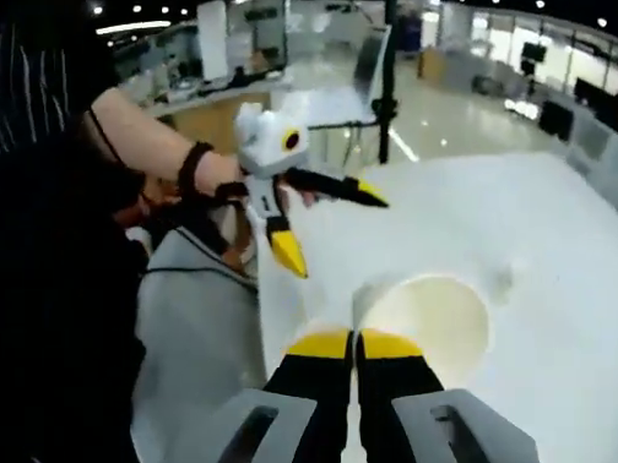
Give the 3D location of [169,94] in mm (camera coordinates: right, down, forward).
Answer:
(-1142, -1022, 1627)

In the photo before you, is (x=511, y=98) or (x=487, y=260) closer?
(x=487, y=260)

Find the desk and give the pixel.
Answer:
[583, 283]

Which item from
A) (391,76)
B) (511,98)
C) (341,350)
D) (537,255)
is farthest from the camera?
(511,98)

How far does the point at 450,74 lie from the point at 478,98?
2.496 feet

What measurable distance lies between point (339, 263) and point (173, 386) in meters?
0.348

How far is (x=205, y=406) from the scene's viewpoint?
0.857 feet

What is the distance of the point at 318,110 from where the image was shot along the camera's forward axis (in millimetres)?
675

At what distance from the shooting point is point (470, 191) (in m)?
0.587

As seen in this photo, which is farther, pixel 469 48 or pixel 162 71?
pixel 162 71

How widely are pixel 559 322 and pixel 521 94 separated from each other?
5343 millimetres

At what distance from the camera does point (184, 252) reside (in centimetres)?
36.6

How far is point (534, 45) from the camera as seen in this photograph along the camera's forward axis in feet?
7.148

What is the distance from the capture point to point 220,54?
4847 mm

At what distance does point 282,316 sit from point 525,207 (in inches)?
25.91

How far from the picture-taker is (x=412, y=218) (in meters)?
0.539

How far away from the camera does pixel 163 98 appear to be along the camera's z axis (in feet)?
6.052

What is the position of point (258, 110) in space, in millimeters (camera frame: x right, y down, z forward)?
(-61, -133, 267)
